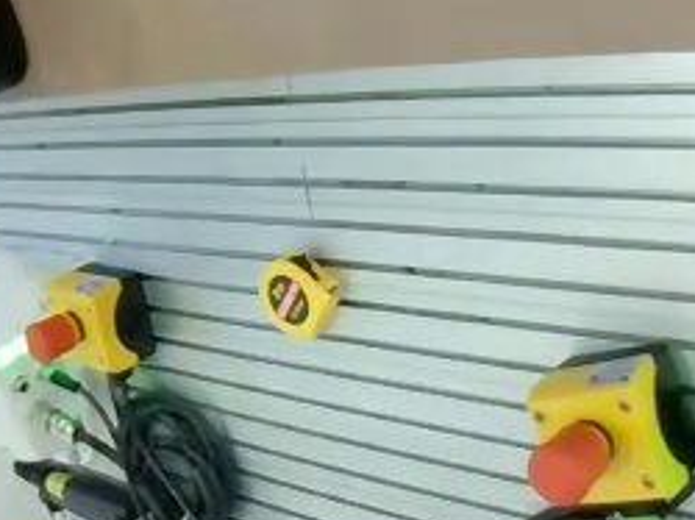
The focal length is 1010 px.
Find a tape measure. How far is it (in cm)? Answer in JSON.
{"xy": [301, 296], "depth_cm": 73.0}
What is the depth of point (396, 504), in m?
0.78
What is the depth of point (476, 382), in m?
0.68
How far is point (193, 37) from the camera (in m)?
0.53
